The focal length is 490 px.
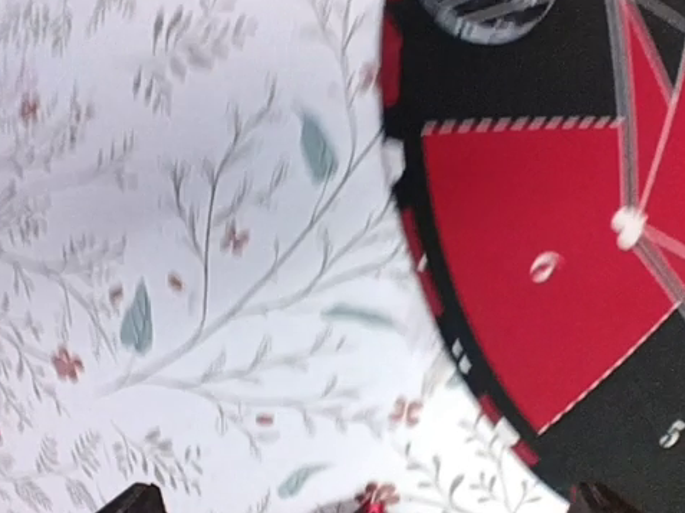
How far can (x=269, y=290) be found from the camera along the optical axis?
202 millimetres

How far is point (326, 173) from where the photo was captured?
196 millimetres

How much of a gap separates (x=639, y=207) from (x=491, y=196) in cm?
6.9

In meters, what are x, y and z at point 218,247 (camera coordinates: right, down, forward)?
(-0.052, -0.004, 0.201)

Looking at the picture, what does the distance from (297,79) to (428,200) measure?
73 mm

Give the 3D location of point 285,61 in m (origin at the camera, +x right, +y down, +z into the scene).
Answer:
(-0.024, -0.081, 0.192)

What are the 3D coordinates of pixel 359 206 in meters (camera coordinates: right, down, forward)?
(0.007, -0.020, 0.196)

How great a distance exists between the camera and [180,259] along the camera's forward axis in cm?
20.3

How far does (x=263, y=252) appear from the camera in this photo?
0.658 ft

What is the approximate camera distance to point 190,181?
0.655ft

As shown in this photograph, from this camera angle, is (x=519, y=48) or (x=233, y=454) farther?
(x=233, y=454)

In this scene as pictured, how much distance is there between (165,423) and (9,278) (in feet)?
0.359

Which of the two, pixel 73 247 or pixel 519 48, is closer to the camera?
pixel 519 48

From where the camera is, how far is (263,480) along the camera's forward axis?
0.211 m

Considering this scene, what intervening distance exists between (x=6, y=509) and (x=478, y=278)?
0.305 metres

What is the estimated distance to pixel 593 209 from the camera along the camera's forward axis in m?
0.187

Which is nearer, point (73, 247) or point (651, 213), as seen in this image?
point (651, 213)

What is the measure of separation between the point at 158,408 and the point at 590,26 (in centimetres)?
26.1

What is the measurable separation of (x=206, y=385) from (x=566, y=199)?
17.5 cm

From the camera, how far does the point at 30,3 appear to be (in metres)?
0.196

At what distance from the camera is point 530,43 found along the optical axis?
0.596 feet
